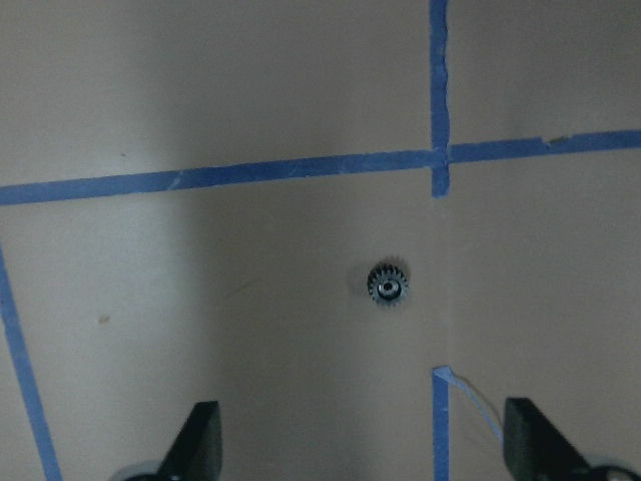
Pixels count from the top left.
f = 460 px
- Can you estimate how wide the small black bearing gear actually is?
- The small black bearing gear: about 2.2cm.
